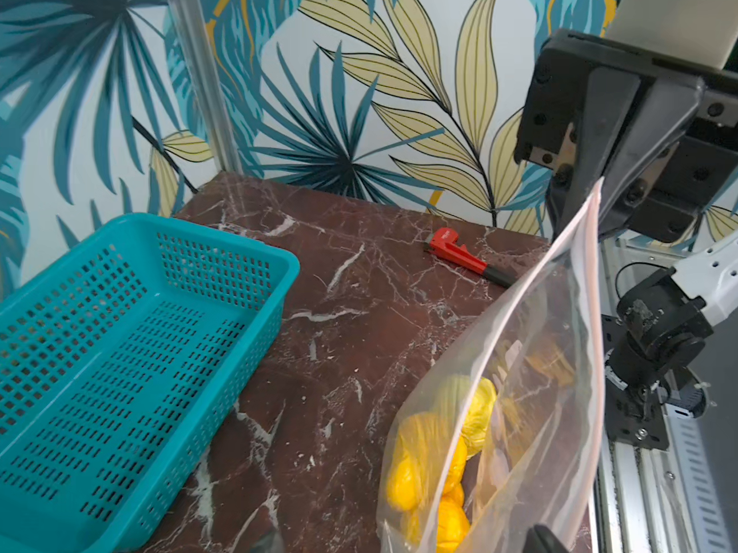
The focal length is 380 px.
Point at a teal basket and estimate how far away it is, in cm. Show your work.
Location: (29, 449)
Opposite edges: (10, 297), (168, 507)
Size in the image = sqrt((168 - 10)^2 + (507 - 297)^2) = 263 px
True size ≈ 27.3 cm
Distance from the camera = focal length * true size / size in the image = 380 * 27.3 / 263 = 39.4 cm
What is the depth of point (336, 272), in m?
0.63
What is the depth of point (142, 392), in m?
0.46
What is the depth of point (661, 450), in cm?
46.8
